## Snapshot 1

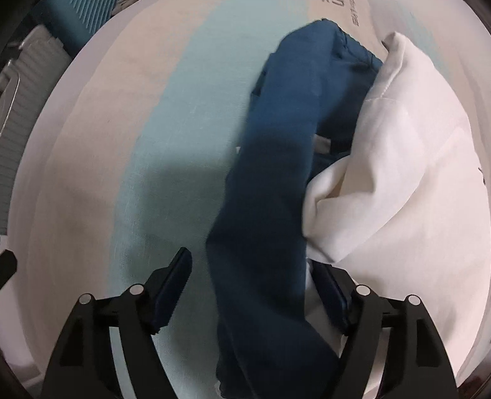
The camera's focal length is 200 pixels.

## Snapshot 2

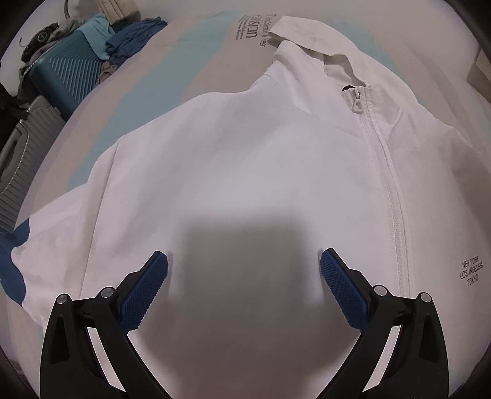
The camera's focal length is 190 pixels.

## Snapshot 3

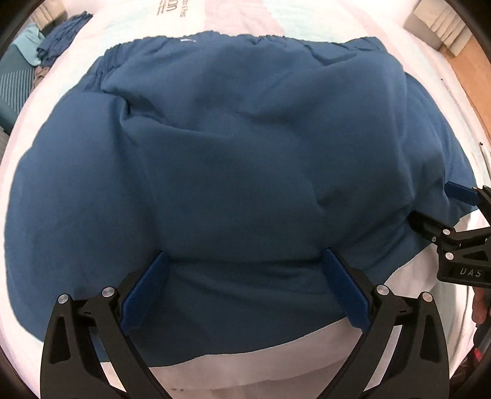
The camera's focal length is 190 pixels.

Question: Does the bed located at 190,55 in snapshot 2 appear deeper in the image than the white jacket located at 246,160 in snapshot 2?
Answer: yes

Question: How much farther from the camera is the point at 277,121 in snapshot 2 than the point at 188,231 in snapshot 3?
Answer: 2.2 inches

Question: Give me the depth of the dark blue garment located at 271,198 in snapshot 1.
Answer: 3.9 inches

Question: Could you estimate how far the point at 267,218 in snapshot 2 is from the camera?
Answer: 4.8 inches

